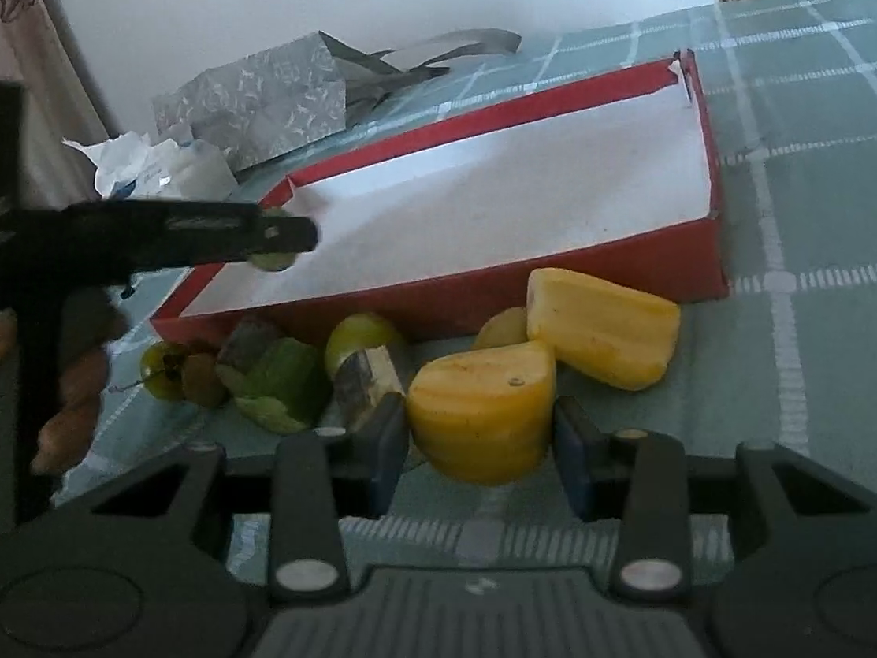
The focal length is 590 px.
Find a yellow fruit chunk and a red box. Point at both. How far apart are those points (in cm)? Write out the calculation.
Yellow fruit chunk: at (607, 331), depth ≈ 17.6 cm
Red box: at (595, 175), depth ≈ 32.0 cm
Gap in the image plane ≈ 7.4 cm
Depth gap = 32.0 - 17.6 = 14.4 cm
Straight-line distance = √(gap in the image plane² + depth gap²) = √(7.4² + 14.4²) = 16.2 cm
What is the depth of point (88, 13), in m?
0.99
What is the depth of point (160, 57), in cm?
101.1
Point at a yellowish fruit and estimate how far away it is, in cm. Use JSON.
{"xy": [507, 328], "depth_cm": 20.6}
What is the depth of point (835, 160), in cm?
24.7
